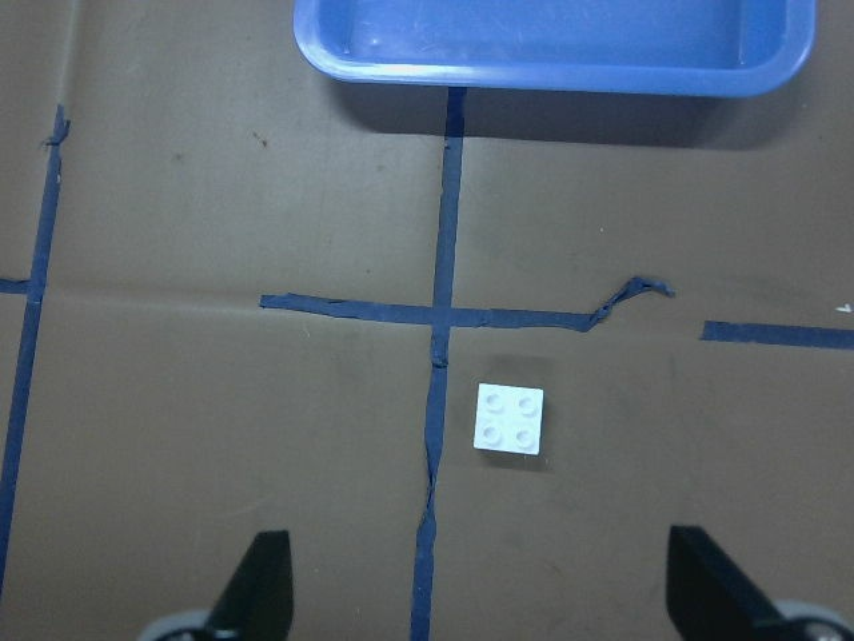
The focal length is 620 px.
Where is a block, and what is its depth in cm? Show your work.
Pixel: (509, 417)
Opposite edges: (477, 415), (540, 422)
Size in pixels = √((540 − 477)² + (422 − 415)²) = 63 px
Real size ≈ 3.1 cm
Distance = focal length × real size / size in pixels = 620 × 3.1 / 63 = 30.5 cm
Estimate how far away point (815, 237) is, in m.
0.315
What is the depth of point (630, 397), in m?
0.316
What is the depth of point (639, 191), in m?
0.328
